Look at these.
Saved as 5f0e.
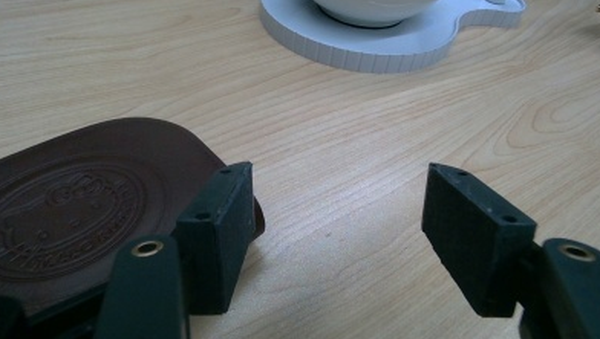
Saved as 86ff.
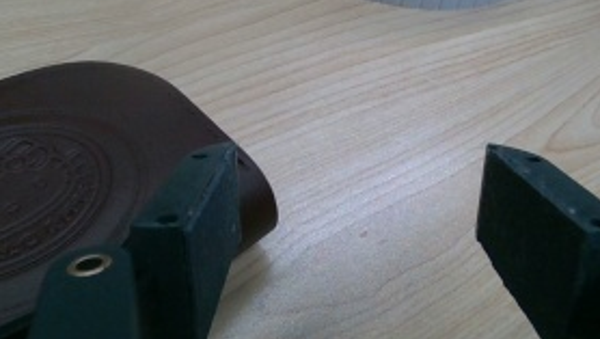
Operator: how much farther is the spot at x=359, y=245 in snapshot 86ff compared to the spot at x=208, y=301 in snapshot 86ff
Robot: 2.8 inches
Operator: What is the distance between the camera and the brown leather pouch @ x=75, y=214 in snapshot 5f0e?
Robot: 4.4 inches
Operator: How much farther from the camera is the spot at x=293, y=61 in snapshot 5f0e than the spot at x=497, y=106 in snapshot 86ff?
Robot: 1.7 inches
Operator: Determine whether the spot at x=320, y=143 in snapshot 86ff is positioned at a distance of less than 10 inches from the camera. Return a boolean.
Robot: true
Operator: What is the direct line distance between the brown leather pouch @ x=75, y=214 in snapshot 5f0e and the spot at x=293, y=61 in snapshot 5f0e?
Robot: 6.8 inches
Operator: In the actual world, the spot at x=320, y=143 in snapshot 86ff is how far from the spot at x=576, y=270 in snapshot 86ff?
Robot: 4.4 inches
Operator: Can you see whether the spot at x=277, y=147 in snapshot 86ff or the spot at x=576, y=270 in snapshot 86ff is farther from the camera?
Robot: the spot at x=277, y=147 in snapshot 86ff
